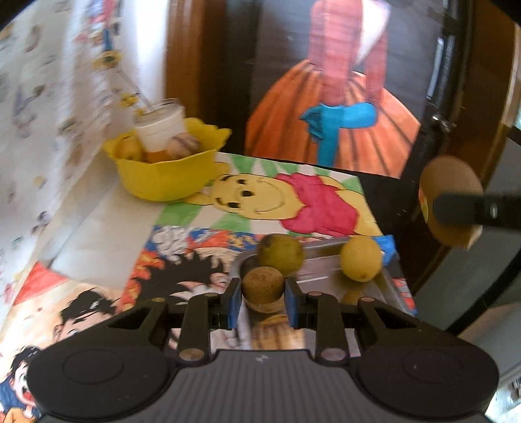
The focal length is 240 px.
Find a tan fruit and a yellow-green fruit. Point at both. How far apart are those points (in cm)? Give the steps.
Tan fruit: at (263, 284), depth: about 14.5 cm
Yellow-green fruit: at (281, 252), depth: about 25.4 cm
Offset in the image plane: about 2.1 cm
Depth offset = 25.4 - 14.5 = 10.9 cm
Distance = sqrt(offset in the image plane^2 + depth offset^2) = sqrt(2.1^2 + 10.9^2) = 11.1 cm
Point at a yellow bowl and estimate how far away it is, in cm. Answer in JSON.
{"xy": [174, 179], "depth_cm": 33.7}
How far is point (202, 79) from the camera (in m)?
0.456
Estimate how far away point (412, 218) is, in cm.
89.8
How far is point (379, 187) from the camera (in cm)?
84.5
